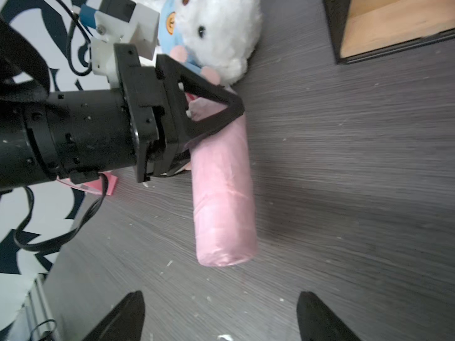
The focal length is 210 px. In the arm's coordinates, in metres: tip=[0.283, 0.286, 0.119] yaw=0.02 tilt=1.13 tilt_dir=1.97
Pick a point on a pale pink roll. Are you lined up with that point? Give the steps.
Pale pink roll: at (223, 194)
Going straight down, the gripper lands at: (306, 309)
Gap right in the picture ~ -0.024 m
Gap up in the picture ~ 0.069 m
Picture right, in the arm's axes = (cos(yaw), sin(yaw)) = (cos(0.02), sin(0.02)) = (1.000, 0.020)
Picture up, in the arm's axes = (-sin(yaw), cos(yaw)) = (-0.020, 1.000)
Move = gap right * picture right + gap up * picture up = -0.024 * (1.000, 0.020) + 0.069 * (-0.020, 1.000) = (-0.025, 0.069) m
New position = tip + move = (0.283, 0.286) + (-0.025, 0.069) = (0.258, 0.355) m
Distance to move = sqrt((-0.025)**2 + 0.069**2) = 0.073 m
Lined up (within 0.02 m)? 0.073 >= 0.02, so no
